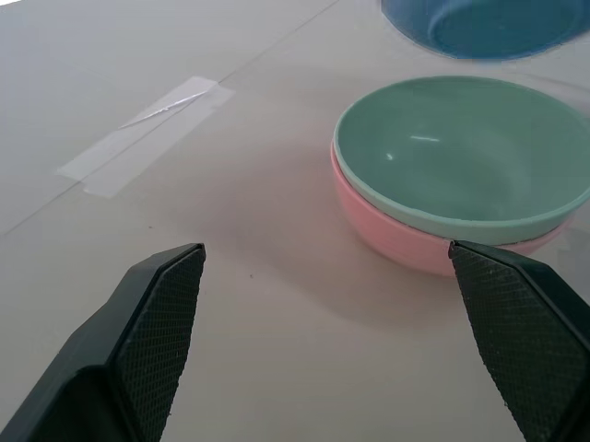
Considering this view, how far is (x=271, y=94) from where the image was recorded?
361mm

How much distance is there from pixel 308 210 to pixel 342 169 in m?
0.074

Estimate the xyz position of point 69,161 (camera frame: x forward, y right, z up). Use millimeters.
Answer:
(293, -184, 50)

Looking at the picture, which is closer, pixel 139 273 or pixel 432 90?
pixel 139 273

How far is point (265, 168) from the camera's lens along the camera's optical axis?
28.5 centimetres

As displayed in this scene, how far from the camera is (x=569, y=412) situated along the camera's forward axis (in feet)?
0.196

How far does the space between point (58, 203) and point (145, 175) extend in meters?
0.063

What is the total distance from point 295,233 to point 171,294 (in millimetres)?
164

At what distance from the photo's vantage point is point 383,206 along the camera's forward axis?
0.167 meters

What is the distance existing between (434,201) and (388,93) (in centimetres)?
7.6

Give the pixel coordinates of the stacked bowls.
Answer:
(460, 175)

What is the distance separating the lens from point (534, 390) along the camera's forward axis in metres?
0.068

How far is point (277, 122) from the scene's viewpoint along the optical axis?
32.9cm

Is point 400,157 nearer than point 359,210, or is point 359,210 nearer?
point 359,210

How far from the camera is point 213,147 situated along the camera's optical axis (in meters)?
0.304

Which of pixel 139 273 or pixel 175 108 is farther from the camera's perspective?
pixel 175 108

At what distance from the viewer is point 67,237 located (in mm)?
241

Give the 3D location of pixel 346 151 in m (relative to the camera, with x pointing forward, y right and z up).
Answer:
(0.214, 0.030, 0.042)
